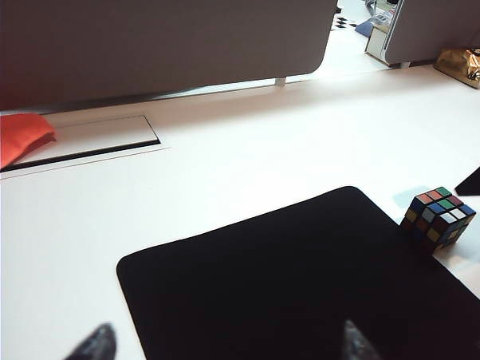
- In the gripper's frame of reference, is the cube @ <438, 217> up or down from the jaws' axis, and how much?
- down by 0.170 m
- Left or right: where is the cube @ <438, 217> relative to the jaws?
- right
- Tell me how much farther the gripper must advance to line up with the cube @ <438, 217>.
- approximately 0.323 m
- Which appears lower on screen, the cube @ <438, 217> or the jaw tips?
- the jaw tips
